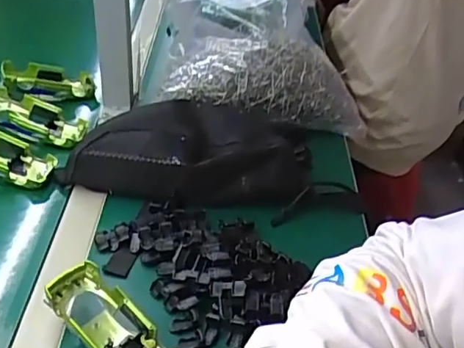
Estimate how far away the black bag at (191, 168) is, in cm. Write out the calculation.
Endpoints: (68, 158), (360, 199)
Actual span: about 35.1 cm
Apparent span = sqrt((360 - 68)^2 + (199 - 158)^2) = 295 px
Focal length: about 540 px
Depth = focal length * actual span / apparent span = 540 * 35.1 / 295 = 64.3 cm
